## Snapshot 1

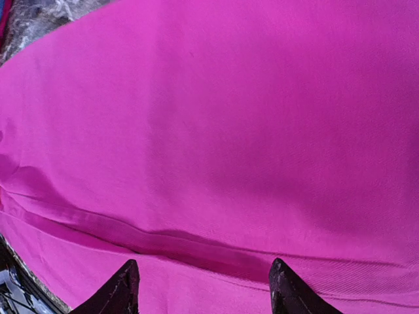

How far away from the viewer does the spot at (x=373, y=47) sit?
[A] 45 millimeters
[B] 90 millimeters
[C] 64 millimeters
B
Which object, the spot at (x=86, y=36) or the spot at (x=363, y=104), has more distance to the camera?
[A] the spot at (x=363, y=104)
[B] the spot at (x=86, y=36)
B
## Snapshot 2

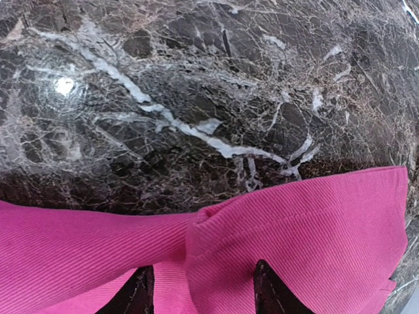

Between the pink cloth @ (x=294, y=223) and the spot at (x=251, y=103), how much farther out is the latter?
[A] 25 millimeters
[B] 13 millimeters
A
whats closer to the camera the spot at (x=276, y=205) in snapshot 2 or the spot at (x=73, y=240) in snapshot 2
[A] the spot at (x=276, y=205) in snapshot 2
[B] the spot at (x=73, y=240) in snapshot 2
B
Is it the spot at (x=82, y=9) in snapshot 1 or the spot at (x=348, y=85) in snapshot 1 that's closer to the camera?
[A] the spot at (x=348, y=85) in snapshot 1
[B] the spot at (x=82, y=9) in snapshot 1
A
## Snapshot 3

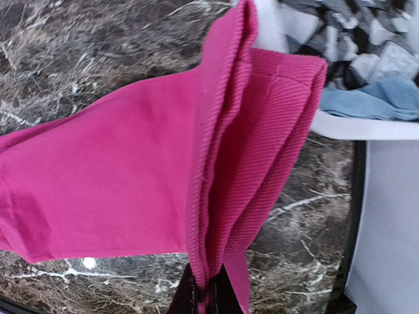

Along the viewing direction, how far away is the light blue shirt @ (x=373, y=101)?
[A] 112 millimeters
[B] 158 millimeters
B
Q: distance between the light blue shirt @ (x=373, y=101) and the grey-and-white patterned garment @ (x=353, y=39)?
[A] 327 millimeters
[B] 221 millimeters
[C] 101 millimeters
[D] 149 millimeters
C
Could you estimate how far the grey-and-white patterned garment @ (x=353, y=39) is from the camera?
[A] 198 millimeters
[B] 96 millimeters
A
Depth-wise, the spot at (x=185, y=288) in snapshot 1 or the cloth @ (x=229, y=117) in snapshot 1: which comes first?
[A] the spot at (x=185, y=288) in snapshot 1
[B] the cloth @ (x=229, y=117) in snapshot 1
B
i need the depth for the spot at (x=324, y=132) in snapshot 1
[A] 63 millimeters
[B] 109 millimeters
B
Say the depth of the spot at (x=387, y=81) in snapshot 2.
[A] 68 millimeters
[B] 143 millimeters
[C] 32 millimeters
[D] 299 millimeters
B
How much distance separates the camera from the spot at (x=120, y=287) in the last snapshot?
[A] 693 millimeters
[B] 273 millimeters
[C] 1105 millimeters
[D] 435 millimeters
B
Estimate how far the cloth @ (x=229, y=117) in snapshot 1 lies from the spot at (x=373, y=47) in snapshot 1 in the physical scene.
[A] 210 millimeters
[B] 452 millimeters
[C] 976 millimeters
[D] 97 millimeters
D
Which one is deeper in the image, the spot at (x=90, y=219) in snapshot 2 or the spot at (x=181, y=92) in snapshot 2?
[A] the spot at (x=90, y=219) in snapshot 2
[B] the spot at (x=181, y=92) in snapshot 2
B
